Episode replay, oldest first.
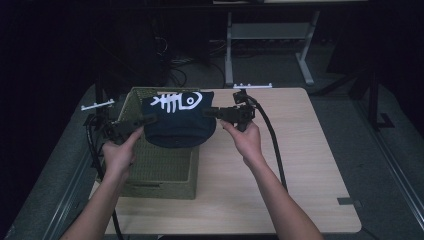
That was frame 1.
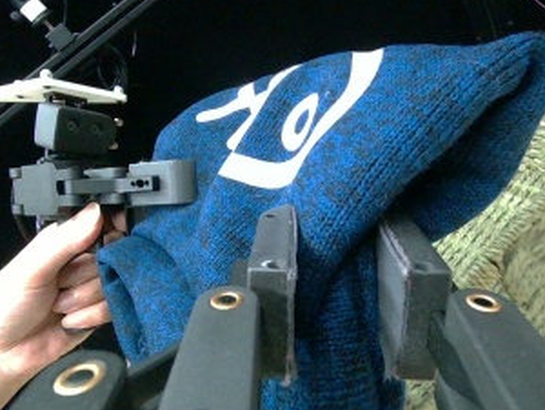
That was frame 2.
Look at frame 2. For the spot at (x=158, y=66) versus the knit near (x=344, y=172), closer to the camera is the knit near (x=344, y=172).
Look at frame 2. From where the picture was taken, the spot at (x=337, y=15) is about 109.3 centimetres away.
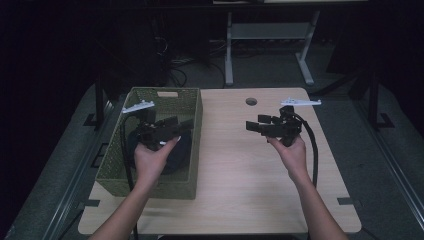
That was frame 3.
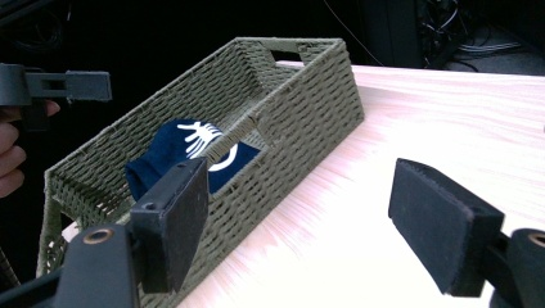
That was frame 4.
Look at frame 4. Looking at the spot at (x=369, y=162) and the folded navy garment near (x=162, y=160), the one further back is the folded navy garment near (x=162, y=160).
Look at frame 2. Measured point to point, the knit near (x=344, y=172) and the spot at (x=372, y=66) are 3.8 centimetres apart.
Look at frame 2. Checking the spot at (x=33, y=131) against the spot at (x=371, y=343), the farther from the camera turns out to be the spot at (x=33, y=131).
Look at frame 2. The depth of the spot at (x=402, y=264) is 7.4 centimetres.
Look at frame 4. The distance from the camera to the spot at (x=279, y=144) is 31.6 centimetres.
